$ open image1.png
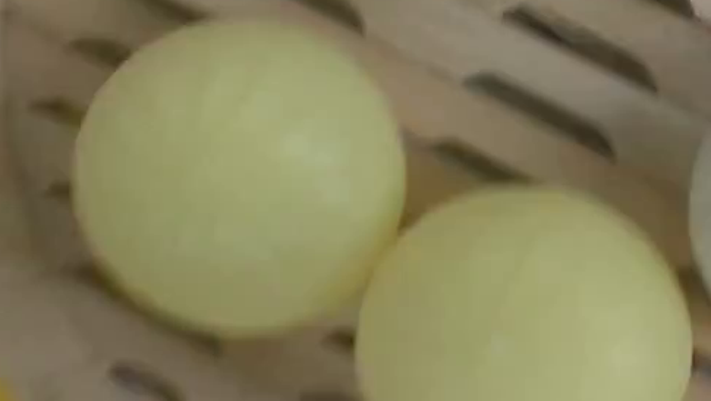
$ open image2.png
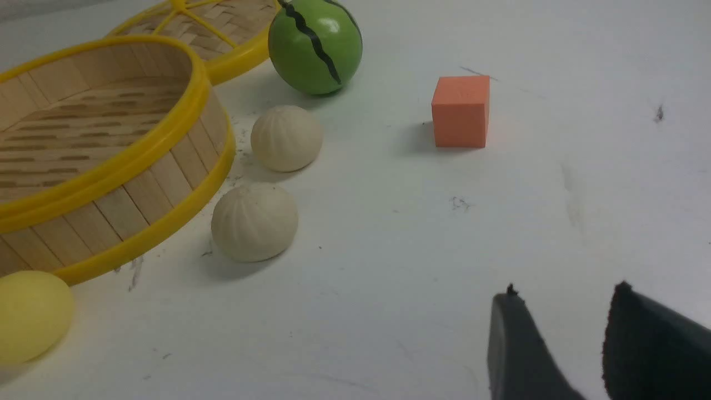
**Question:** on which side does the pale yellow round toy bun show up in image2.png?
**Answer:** left

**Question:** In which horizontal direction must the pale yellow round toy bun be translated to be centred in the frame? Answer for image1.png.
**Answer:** right

